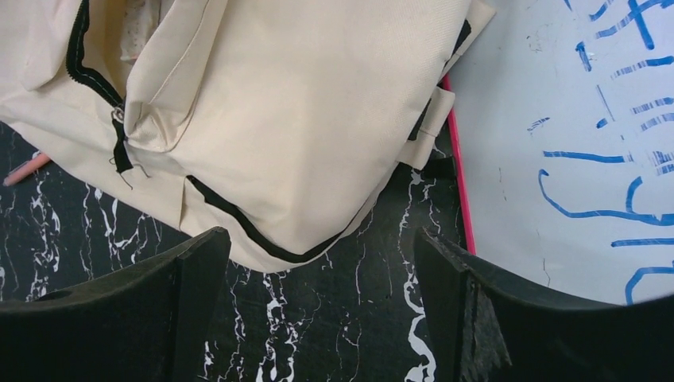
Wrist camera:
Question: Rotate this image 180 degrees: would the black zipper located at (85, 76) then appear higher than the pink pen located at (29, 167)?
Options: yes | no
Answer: no

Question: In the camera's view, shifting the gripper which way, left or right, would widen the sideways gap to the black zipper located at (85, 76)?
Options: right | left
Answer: right

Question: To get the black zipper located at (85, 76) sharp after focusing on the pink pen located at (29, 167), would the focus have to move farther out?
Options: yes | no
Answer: no

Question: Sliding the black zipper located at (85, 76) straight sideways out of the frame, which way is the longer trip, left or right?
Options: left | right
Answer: right

